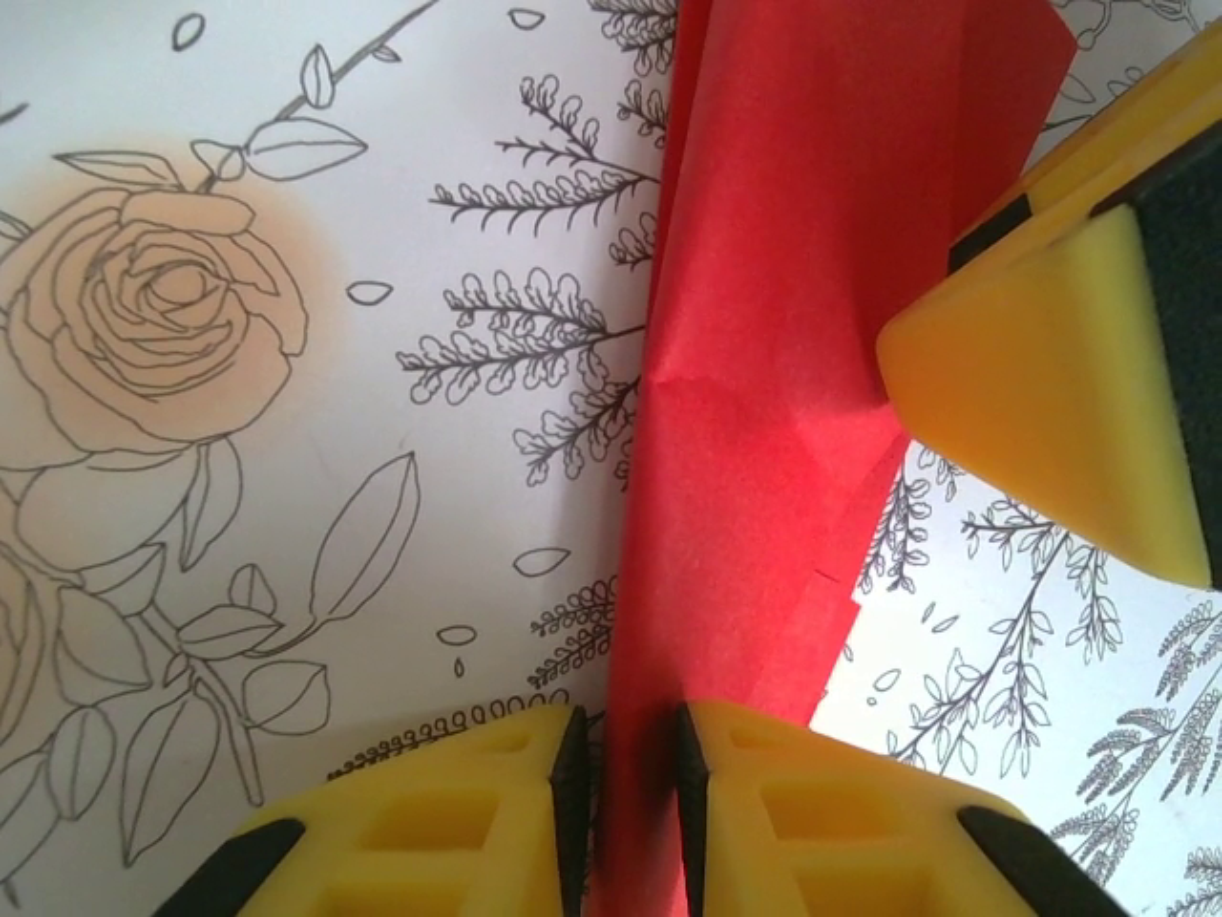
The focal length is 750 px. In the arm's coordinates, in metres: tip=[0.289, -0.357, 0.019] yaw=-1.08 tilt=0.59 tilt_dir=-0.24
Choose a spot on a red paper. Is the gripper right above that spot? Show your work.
Red paper: pixel (802, 287)
Where the gripper would land: (631, 732)
Error right in the image ≈ 0.024 m
Error up in the image ≈ 0.056 m
Image right, in the arm's axes = (cos(yaw), sin(yaw)) = (cos(-1.08), sin(-1.08)) = (0.471, -0.882)
Image up, in the arm's axes = (-sin(yaw), cos(yaw)) = (0.882, 0.471)
Move = error right × image right + error up × image up = 0.024 × (0.471, -0.882) + 0.056 × (0.882, 0.471) = (0.061, 0.005) m
New position = tip + move = (0.289, -0.357) + (0.061, 0.005) = (0.350, -0.352) m
Distance to move = √(0.061² + 0.005²) = 0.061 m
Lined up (within 0.02 m)? 0.061 ≥ 0.02, so no
